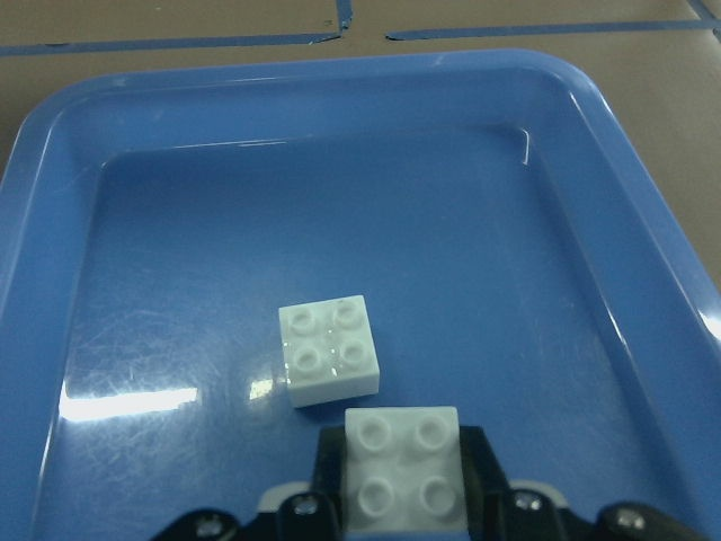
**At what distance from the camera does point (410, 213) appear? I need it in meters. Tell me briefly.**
The camera sees point (410, 213) at a depth of 0.244 m.

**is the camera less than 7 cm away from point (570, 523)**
no

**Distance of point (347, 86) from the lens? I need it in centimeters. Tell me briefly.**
Point (347, 86) lies at roughly 25.6 cm from the camera.

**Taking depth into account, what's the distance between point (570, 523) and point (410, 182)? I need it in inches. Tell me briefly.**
Point (570, 523) and point (410, 182) are 7.1 in apart.

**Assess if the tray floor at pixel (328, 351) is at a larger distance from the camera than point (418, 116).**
no

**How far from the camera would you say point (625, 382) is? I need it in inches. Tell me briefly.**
Looking through the camera, point (625, 382) is about 7.8 in away.

